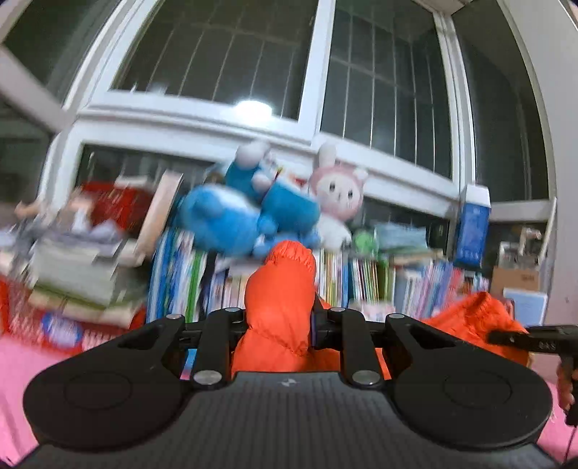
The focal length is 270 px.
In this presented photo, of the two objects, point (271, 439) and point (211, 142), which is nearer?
point (271, 439)

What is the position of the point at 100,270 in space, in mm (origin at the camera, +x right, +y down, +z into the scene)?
(-305, 59, 362)

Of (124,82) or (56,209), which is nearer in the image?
(56,209)

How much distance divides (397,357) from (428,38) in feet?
5.16

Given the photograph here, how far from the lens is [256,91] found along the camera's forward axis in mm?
787

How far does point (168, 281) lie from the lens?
1.506ft

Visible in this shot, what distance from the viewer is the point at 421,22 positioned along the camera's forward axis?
0.98 meters

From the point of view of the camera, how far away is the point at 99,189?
41.7 centimetres

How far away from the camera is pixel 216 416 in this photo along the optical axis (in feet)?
0.15

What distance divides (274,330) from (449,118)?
126.5 centimetres

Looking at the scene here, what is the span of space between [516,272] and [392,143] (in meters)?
0.65

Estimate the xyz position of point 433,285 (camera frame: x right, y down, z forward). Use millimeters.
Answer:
(427, 149, 702)

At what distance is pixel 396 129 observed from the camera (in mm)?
942

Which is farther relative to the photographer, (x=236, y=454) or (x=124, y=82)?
(x=124, y=82)

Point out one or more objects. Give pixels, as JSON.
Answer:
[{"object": "orange puffer jacket", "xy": [280, 302]}]

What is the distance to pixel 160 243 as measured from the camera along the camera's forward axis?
17.65 inches

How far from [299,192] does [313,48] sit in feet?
1.76

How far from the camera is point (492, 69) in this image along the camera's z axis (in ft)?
2.84
